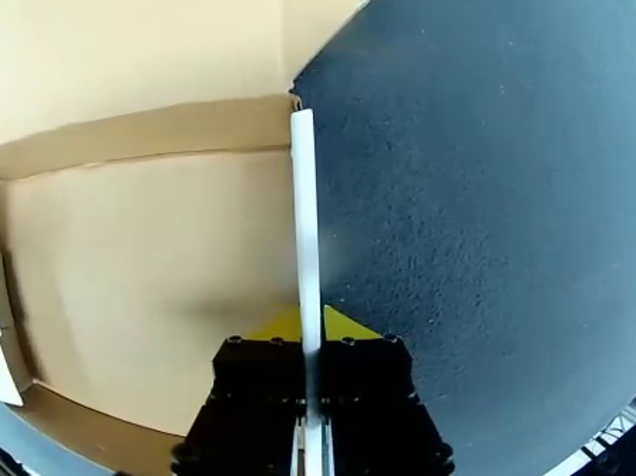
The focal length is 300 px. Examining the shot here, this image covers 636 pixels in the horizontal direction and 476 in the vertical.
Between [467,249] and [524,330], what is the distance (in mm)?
59

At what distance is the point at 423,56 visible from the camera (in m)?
0.103

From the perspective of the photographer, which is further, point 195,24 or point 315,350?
point 195,24

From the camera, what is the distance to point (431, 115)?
106 mm

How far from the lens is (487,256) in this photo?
0.112 metres

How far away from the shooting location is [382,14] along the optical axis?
100 mm

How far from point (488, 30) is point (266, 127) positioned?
118 mm

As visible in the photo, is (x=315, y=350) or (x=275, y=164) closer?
(x=315, y=350)

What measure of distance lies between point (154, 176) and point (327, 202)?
0.069m

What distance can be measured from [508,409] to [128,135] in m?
0.234

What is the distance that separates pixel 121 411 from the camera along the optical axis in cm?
11.4

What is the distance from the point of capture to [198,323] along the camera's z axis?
0.114 metres

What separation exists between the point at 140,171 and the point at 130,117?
0.083 ft

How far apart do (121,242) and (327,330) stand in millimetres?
92

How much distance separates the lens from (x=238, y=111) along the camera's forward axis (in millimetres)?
103

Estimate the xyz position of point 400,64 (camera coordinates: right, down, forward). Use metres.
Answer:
(0.034, -0.069, 0.103)

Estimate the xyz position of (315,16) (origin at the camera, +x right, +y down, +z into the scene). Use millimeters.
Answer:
(-1, -91, 99)

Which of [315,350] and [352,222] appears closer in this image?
[315,350]

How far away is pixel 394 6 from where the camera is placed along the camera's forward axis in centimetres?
10.0

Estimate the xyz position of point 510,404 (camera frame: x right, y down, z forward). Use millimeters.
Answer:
(105, 96, 123)

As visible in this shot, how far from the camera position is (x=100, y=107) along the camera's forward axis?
0.329ft
